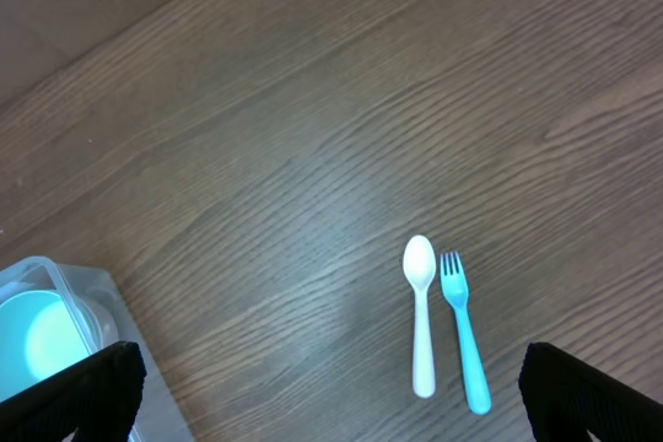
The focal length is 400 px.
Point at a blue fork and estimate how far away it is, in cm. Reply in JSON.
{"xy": [453, 275], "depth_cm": 40.2}
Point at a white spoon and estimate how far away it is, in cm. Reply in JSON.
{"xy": [420, 257], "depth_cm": 40.4}
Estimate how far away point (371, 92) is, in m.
0.445
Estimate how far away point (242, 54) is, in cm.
46.8
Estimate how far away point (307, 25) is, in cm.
46.4
